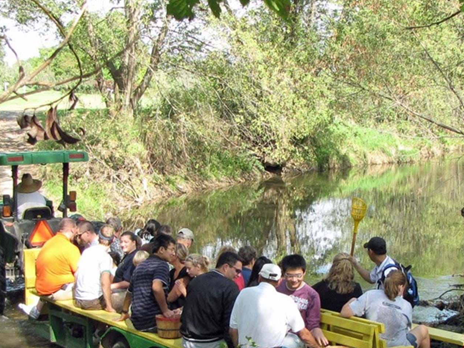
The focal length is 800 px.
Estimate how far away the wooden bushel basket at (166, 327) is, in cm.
689.1
